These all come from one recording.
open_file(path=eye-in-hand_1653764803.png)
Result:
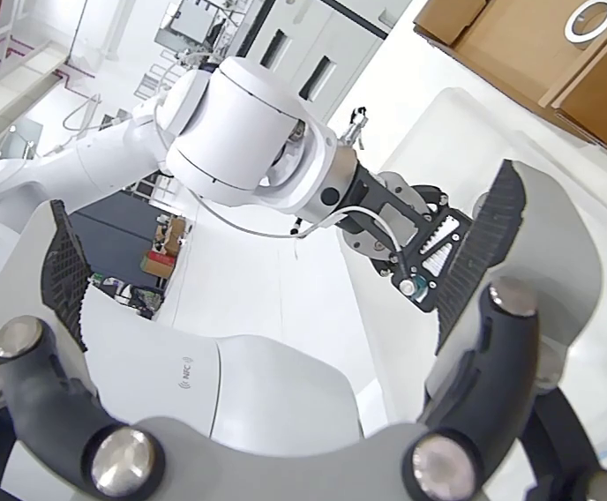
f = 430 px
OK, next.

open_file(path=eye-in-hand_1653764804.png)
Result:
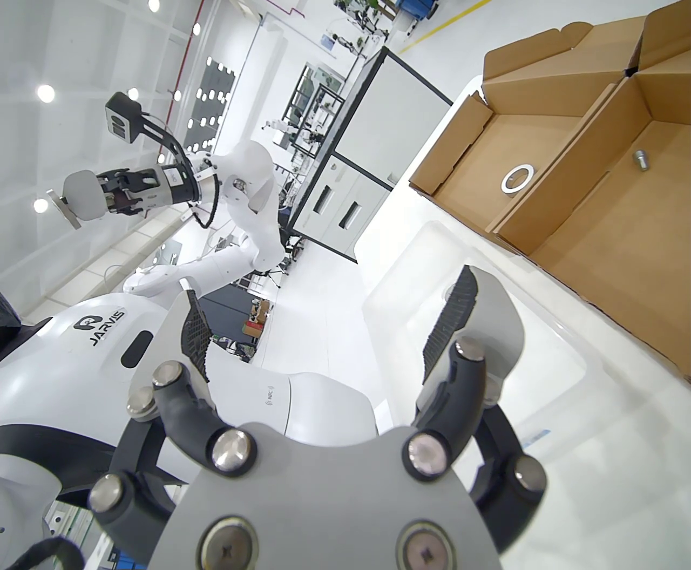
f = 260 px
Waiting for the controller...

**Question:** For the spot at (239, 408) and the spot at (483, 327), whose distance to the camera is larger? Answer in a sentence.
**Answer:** For the spot at (239, 408) versus the spot at (483, 327), the deeper object is the spot at (239, 408).

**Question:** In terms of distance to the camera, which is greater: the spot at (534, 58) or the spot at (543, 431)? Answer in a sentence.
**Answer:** Depth comparison of the spot at (534, 58) and the spot at (543, 431): the farther is the spot at (534, 58).

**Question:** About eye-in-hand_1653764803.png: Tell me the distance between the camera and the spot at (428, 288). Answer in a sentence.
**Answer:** In camera coordinates, the spot at (428, 288) has a depth of 288mm.

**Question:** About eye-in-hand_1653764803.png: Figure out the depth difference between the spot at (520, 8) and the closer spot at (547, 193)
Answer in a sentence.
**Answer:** The distance from the camera to the spot at (520, 8) minus the distance to the spot at (547, 193) comes out to 376mm.

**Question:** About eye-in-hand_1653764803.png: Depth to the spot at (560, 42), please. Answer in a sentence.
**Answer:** The spot at (560, 42) lies at roughly 402mm from the camera.

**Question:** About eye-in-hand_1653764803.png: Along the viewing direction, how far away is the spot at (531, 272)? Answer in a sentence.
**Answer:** The depth at the spot at (531, 272) is 82mm.

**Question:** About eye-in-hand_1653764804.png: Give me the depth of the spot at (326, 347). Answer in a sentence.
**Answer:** The camera sees the spot at (326, 347) at a depth of 2705mm.

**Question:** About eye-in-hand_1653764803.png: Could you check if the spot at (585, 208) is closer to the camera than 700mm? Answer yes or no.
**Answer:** yes

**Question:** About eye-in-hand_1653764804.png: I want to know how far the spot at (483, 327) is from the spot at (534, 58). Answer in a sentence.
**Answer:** In the real scene, the spot at (483, 327) and the spot at (534, 58) are separated by 695mm, point to point.

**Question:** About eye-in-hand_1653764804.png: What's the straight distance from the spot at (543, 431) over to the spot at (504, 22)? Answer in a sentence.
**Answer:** The distance of the spot at (543, 431) from the spot at (504, 22) is about 2999mm.

